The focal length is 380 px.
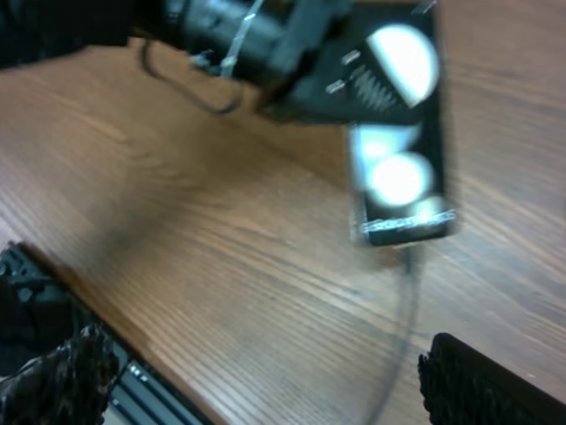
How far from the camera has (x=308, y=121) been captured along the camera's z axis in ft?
0.817

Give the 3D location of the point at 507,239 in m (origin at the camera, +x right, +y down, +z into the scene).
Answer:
(0.219, 0.026, 0.376)

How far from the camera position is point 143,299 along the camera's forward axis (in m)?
0.459

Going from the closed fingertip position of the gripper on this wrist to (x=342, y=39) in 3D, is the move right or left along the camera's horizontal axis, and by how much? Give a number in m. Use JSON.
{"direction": "right", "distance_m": 0.038}

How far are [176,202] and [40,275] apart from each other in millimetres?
199

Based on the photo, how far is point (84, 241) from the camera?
0.497m

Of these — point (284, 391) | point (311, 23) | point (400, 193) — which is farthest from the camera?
point (284, 391)

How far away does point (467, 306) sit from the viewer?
37.3 centimetres

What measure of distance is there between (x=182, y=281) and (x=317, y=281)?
16.2 cm

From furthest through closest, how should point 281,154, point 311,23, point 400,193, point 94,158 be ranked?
point 94,158
point 281,154
point 400,193
point 311,23

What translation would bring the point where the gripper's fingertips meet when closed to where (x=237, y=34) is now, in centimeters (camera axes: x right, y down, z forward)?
(-2.4, -13.5, 12.0)

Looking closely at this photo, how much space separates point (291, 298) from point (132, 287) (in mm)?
201

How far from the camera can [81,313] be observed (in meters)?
0.446

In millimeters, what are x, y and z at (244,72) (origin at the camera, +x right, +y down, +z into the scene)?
(-23, -84, 229)

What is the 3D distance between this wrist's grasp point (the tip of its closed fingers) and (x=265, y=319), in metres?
0.333

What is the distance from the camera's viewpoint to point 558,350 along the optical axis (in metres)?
0.347

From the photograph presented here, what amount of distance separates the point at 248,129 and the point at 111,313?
28.2 cm

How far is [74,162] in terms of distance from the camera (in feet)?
1.731

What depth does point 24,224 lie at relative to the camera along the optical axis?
0.527 meters

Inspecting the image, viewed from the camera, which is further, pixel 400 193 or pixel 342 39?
pixel 400 193

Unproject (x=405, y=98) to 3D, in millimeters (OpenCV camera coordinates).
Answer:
(76, -71, 240)

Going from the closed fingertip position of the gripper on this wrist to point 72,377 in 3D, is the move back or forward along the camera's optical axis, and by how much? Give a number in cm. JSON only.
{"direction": "back", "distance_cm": 2.4}

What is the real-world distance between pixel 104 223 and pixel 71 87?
22.6 cm

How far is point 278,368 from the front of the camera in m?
0.404

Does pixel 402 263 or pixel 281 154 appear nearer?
pixel 402 263

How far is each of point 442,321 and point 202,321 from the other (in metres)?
0.256

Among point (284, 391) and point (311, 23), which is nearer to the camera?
point (311, 23)
